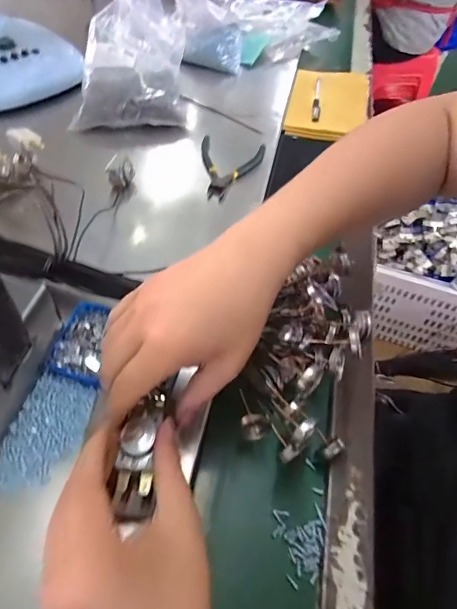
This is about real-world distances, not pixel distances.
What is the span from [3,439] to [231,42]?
73.4 cm

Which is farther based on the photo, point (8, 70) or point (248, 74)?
point (248, 74)

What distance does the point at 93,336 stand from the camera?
0.385m

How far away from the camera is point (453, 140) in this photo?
358 mm

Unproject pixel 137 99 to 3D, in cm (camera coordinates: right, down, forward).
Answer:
(-13.7, -30.7, 57.0)

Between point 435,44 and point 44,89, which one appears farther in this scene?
point 435,44

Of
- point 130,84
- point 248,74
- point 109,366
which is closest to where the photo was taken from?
point 109,366

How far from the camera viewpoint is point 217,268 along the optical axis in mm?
298

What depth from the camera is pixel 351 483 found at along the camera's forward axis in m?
0.369

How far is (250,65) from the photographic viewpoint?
74.8 centimetres

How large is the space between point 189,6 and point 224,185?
453mm

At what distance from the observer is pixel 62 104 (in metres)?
0.676

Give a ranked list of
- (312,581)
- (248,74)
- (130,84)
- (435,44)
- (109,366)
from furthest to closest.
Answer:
(435,44), (248,74), (130,84), (312,581), (109,366)

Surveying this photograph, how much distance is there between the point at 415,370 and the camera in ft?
3.771

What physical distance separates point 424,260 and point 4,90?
1018 millimetres

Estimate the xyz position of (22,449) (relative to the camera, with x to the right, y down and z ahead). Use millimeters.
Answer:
(-162, 108, 337)

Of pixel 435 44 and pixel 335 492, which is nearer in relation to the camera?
pixel 335 492

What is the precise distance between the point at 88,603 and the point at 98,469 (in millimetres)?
57

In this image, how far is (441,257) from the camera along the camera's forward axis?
109.5 centimetres

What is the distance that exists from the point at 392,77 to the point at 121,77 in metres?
1.342

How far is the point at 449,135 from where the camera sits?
35.6cm

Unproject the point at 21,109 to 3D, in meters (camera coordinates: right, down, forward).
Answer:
(-0.357, -0.337, 0.649)

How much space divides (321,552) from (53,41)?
80.2 centimetres
